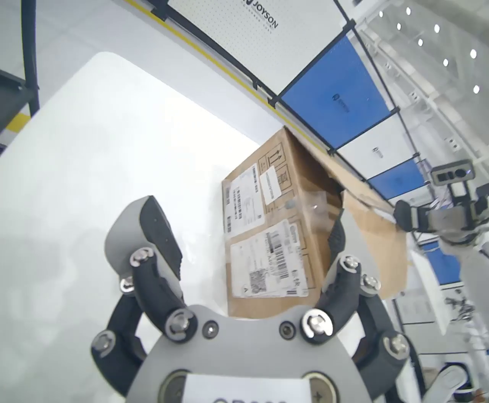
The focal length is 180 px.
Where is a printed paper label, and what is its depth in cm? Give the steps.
Pixel: (267, 266)
Opposite edges: (267, 228), (270, 296)
Size in the image = sqrt((270 - 267)^2 + (296 - 228)^2) = 68 px
Actual size ≈ 8.3 cm
Depth = focal length * actual size / size in the image = 180 * 8.3 / 68 = 22.0 cm
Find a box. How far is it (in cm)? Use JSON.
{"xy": [284, 199], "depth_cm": 23.4}
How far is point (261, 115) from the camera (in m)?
2.15
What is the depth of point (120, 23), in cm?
125.5
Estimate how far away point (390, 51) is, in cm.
344.9
